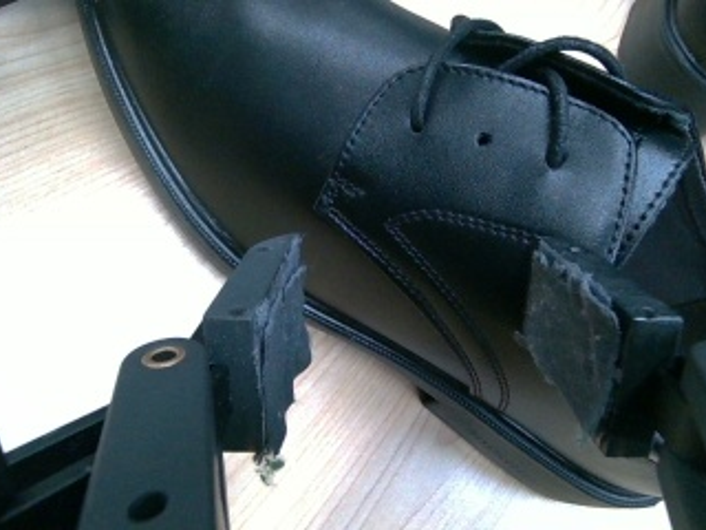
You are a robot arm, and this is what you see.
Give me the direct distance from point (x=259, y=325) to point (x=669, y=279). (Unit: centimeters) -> 13.9cm
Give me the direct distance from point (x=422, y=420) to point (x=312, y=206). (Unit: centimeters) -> 9.8cm
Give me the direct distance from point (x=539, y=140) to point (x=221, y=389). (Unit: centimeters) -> 7.8cm
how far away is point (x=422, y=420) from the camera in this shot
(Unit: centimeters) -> 18.0cm
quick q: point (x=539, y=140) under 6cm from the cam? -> No
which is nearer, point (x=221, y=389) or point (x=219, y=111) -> Point (x=221, y=389)
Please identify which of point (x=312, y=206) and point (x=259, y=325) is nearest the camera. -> Point (x=259, y=325)
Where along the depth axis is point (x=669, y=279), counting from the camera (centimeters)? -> 15.0cm
